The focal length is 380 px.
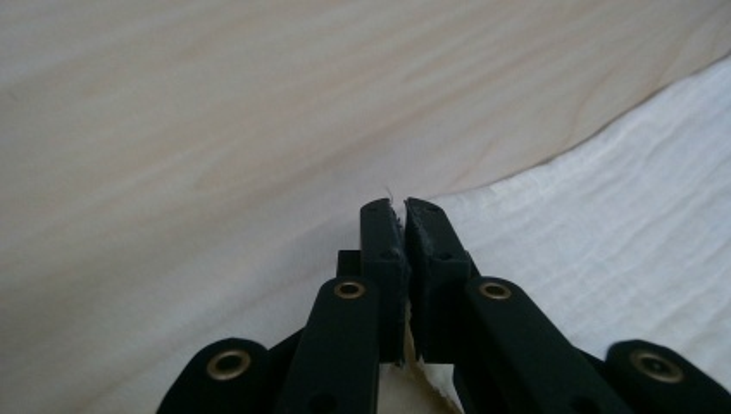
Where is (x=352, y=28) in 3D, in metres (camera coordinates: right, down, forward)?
(-0.007, -0.088, 0.184)

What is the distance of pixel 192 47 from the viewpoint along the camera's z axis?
0.566 ft

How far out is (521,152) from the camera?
0.153 m

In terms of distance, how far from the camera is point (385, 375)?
0.322 feet

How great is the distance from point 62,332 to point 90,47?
12.9cm

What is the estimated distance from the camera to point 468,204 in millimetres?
140

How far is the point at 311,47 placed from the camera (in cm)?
17.6

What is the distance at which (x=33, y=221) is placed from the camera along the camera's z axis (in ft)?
0.423

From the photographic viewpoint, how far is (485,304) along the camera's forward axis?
0.069 m

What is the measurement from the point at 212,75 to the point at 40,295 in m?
0.105

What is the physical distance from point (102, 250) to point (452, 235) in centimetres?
11.6

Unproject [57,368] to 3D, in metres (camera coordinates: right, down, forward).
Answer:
(-0.090, 0.047, 0.108)

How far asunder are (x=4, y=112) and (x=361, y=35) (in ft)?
0.505

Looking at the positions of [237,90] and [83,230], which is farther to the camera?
[237,90]

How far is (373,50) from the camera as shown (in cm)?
17.7

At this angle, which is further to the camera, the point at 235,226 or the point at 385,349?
the point at 235,226

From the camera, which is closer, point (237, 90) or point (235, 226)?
point (235, 226)

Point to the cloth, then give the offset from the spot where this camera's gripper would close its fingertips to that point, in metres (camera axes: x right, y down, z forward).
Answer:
[621, 199], offset (0.090, -0.011, 0.031)
